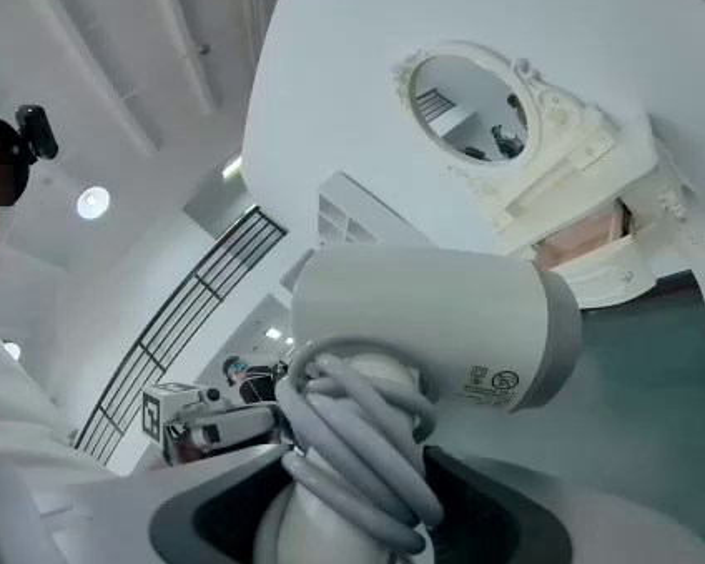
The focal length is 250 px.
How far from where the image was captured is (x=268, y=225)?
4.436 m

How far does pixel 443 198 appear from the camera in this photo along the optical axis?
151.0cm

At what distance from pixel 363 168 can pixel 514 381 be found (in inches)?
77.73

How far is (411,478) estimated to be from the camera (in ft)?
0.188

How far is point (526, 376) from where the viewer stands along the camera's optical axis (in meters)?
0.090

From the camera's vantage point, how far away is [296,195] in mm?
2989

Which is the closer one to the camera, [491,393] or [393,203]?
[491,393]

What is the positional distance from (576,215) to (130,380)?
5.710m

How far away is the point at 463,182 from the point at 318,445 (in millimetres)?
1489

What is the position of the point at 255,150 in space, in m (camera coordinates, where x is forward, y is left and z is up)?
(2.791, 1.123, 1.566)

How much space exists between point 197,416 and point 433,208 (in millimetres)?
1707

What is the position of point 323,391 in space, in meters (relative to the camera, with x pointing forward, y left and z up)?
(0.079, 0.010, -0.037)

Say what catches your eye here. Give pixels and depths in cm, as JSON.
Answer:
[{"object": "hair dryer", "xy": [429, 328], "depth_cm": 9.8}]

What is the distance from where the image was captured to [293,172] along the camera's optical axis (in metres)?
2.624

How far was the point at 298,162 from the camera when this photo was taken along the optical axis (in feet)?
7.905

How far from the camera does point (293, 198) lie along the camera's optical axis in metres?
3.146

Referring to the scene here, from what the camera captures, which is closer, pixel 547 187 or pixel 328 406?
pixel 328 406

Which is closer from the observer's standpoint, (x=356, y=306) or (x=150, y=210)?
(x=356, y=306)
